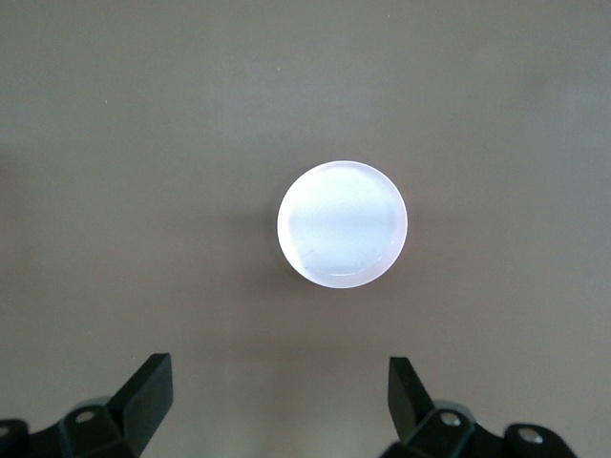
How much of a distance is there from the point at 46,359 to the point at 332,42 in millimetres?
649

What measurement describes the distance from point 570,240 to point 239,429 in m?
0.607

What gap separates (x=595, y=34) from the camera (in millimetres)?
497

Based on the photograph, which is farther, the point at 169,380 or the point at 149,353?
the point at 149,353

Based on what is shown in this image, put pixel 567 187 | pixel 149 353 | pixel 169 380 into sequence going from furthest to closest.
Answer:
pixel 149 353
pixel 567 187
pixel 169 380

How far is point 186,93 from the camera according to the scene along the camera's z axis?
19.90 inches

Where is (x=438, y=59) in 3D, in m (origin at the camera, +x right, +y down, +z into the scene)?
(0.179, -0.234, 0.501)

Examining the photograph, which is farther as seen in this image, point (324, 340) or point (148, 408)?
point (324, 340)

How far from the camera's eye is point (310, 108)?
0.512 m

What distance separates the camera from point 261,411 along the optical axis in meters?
0.607

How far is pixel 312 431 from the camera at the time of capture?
616mm

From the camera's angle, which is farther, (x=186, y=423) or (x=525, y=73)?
(x=186, y=423)

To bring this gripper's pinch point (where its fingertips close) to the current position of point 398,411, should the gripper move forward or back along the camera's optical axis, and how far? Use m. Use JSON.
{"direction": "back", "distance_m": 0.034}

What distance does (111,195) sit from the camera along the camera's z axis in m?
0.532

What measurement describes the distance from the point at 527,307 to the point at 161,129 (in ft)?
2.009

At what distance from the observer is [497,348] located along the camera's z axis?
589 mm

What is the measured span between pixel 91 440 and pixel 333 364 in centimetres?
53.0

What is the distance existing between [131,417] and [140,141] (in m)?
0.477

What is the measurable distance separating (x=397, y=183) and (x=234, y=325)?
1.080 feet

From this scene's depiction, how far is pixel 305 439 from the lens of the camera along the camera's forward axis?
2.029 ft

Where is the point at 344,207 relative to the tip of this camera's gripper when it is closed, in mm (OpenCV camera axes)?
(63, -93, 374)

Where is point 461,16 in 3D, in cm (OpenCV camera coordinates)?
(20.6, -28.7, 49.1)

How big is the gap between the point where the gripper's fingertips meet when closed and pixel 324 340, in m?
0.435

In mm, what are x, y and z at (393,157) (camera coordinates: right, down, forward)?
(123, -104, 527)

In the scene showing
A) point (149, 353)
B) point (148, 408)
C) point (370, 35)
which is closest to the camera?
point (148, 408)

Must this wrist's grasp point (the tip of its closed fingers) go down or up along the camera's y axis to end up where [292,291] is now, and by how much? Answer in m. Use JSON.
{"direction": "down", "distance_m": 0.033}

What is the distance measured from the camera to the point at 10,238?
0.543 metres
